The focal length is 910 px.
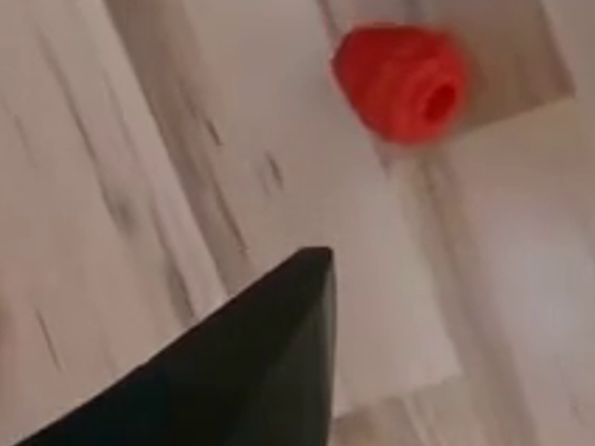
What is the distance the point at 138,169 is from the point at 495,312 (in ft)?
0.279

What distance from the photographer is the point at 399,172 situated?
19.4 centimetres

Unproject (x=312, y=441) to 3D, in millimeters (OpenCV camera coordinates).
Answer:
(2, 21, 94)

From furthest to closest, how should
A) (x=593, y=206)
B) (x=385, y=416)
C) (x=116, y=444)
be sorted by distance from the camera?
(x=385, y=416)
(x=593, y=206)
(x=116, y=444)

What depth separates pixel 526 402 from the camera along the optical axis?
0.198 meters

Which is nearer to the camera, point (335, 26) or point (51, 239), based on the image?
point (335, 26)

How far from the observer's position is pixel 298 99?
0.196 m

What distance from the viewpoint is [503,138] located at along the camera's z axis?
18.6 cm

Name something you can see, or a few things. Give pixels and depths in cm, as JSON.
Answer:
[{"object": "small red berry", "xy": [399, 82], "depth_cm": 16.9}]

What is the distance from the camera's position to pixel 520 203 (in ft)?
0.618

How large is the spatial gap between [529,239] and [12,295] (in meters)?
0.121

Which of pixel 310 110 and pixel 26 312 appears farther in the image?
pixel 26 312

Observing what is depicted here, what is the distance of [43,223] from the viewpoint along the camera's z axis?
21.9 centimetres

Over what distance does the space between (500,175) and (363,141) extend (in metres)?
0.030

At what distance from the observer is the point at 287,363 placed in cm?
8.1

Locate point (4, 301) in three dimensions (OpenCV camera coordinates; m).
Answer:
(-0.068, 0.018, 0.227)

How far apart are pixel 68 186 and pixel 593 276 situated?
0.389 feet

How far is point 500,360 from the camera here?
19.8 cm
